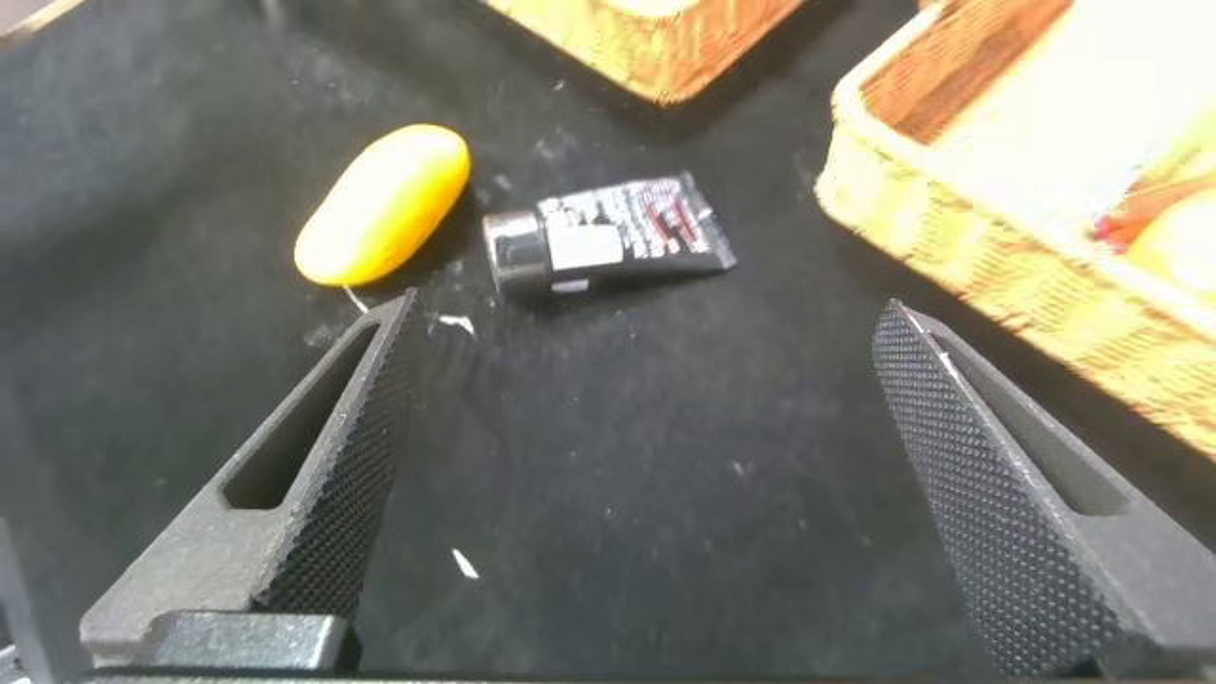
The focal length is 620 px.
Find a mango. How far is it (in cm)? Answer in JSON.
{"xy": [380, 200], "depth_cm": 35.2}
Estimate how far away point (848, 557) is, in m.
0.27
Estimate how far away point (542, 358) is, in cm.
33.7
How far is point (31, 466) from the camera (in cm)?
36.2
